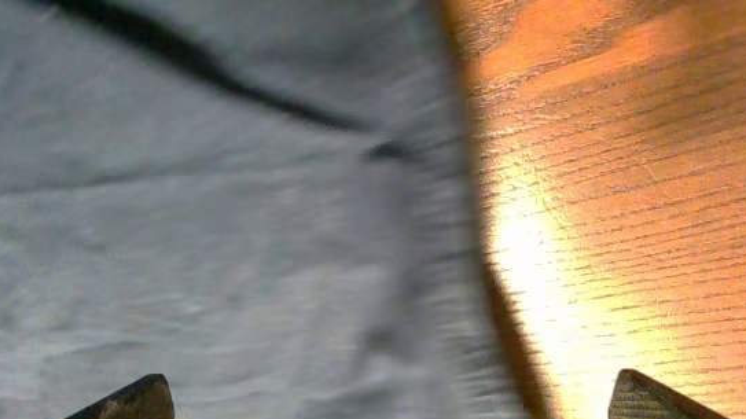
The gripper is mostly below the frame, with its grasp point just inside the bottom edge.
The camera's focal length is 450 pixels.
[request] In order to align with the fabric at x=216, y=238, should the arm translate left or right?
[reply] Should be left.
